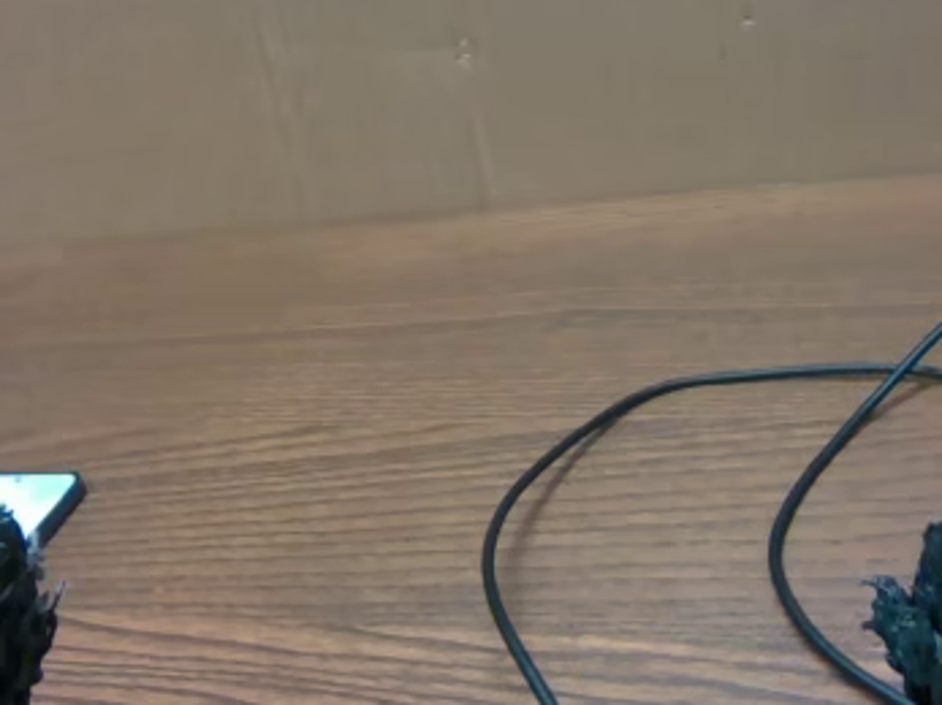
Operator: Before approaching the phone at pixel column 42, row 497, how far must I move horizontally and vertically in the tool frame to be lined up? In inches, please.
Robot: To center the phone at pixel column 42, row 497 on the tool axis, the gripper moves 8.5 in left and 8.5 in down.
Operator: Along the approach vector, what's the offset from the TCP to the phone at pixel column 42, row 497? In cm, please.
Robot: Still 25.8 cm.
